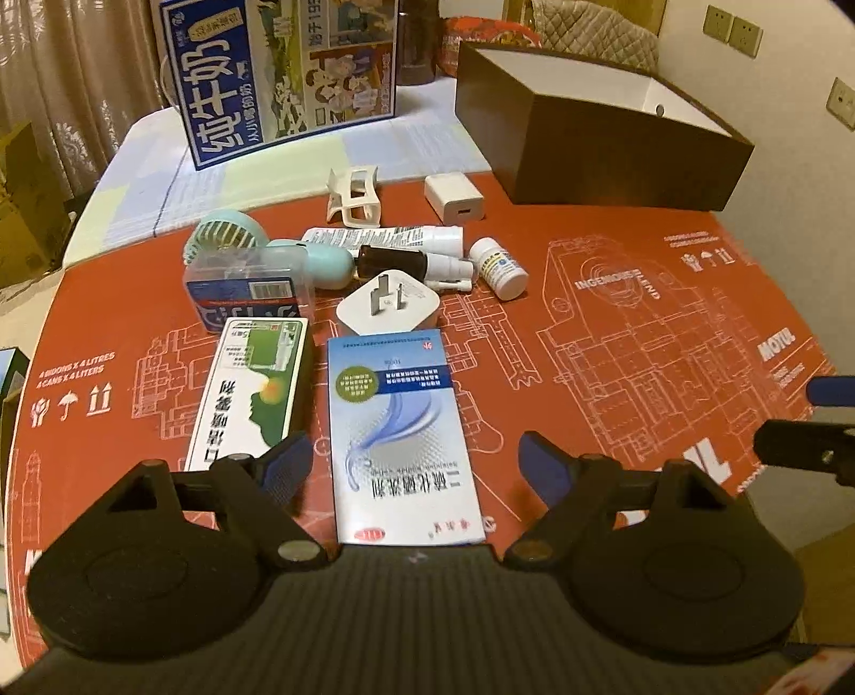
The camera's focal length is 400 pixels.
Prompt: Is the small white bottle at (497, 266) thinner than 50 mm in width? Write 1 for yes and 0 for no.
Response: 1

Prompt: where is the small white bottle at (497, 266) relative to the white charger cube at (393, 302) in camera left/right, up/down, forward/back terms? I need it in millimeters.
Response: right: 73 / up: 30 / forward: 31

